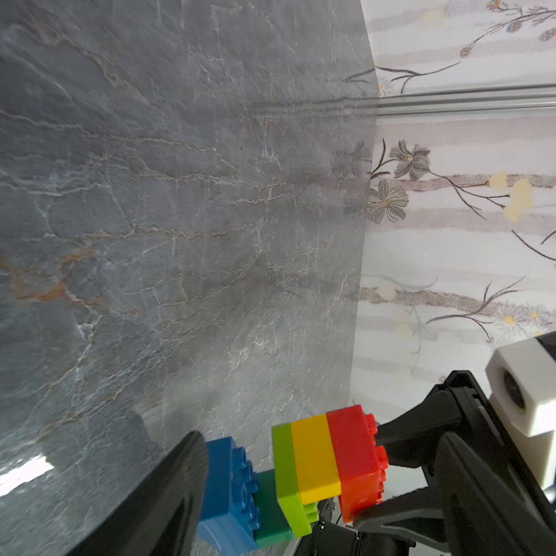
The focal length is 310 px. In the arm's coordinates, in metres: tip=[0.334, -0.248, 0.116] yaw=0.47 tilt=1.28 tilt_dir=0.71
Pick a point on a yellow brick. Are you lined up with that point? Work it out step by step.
Yellow brick: pixel (314, 452)
Where the gripper would land if lowered vertically: (69, 390)
Gap right in the picture: about 0.045 m
Gap up in the picture: about -0.043 m
Picture right, in the arm's axes = (cos(yaw), sin(yaw)) = (cos(0.47), sin(0.47)) = (0.892, 0.453)
Picture up, in the arm's axes = (-sin(yaw), cos(yaw)) = (-0.453, 0.892)
Move = gap right * picture right + gap up * picture up = 0.045 * (0.892, 0.453) + (-0.043) * (-0.453, 0.892) = (0.060, -0.018) m
Target = tip + move = (0.334, -0.248) + (0.060, -0.018) = (0.394, -0.266) m
Distance to move = sqrt(0.060^2 + (-0.018)^2) = 0.063 m
Lined up (within 0.02 m)? 0.063 >= 0.02, so no
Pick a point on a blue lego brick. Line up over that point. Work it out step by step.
Blue lego brick: pixel (231, 520)
Where the gripper would land if lowered vertically: (69, 390)
Gap right in the picture: about 0.018 m
Gap up in the picture: about -0.062 m
Picture right, in the arm's axes = (cos(yaw), sin(yaw)) = (cos(0.47), sin(0.47)) = (0.892, 0.453)
Picture up, in the arm's axes = (-sin(yaw), cos(yaw)) = (-0.453, 0.892)
Move = gap right * picture right + gap up * picture up = 0.018 * (0.892, 0.453) + (-0.062) * (-0.453, 0.892) = (0.044, -0.047) m
Target = tip + move = (0.334, -0.248) + (0.044, -0.047) = (0.378, -0.295) m
Distance to move = sqrt(0.044^2 + (-0.047)^2) = 0.064 m
Lined up before moving (within 0.02 m)? 0.064 >= 0.02, so no
